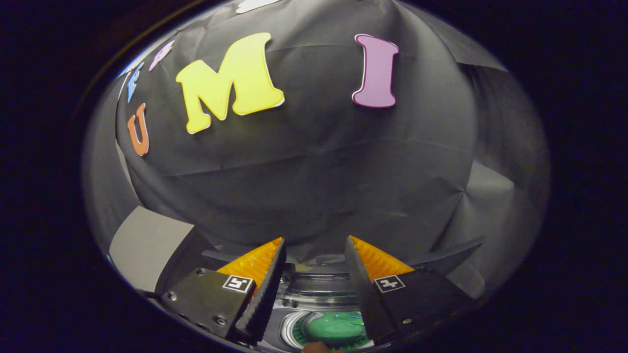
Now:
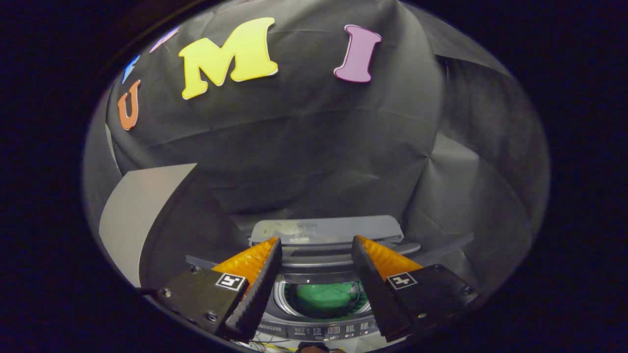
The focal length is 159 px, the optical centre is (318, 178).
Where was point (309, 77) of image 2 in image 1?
[322, 104]
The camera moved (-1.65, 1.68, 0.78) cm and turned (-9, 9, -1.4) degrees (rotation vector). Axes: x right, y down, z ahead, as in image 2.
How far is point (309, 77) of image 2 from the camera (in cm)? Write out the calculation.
In image 1: (322, 104)
Lens distortion: too large to triangulate
Depth ≈ 33.0 cm
